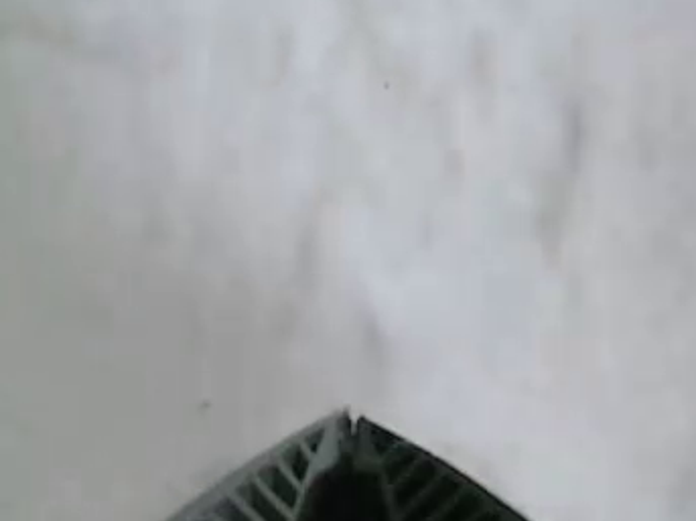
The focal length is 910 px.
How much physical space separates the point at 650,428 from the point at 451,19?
72 mm

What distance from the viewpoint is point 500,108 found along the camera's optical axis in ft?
0.477

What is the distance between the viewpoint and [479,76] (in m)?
0.146

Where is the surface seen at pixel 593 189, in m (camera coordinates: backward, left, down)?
(-0.143, -0.039, -0.011)

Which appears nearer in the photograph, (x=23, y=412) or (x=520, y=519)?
(x=520, y=519)

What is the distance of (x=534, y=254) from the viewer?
14.5cm

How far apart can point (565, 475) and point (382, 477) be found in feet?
0.142

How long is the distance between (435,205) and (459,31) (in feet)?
0.092

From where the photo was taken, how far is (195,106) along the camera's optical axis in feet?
0.508

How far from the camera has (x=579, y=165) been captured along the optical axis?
14.3 cm

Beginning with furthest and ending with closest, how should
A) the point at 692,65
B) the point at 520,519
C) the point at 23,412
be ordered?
the point at 23,412 > the point at 692,65 > the point at 520,519

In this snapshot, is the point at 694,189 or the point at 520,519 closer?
the point at 520,519

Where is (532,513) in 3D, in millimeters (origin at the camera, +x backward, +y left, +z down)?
(-146, -30, 41)

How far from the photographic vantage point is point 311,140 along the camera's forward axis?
0.496 feet

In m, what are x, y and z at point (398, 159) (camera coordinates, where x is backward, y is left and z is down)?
(-0.149, -0.008, -0.016)

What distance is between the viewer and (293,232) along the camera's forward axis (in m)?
0.152

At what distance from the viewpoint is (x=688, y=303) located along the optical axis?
0.462 ft

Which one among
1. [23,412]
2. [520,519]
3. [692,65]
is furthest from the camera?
[23,412]

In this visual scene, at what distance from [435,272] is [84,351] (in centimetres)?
6.2

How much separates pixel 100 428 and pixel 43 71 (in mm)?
61

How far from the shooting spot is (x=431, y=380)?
14.9 cm

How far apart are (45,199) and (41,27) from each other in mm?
29
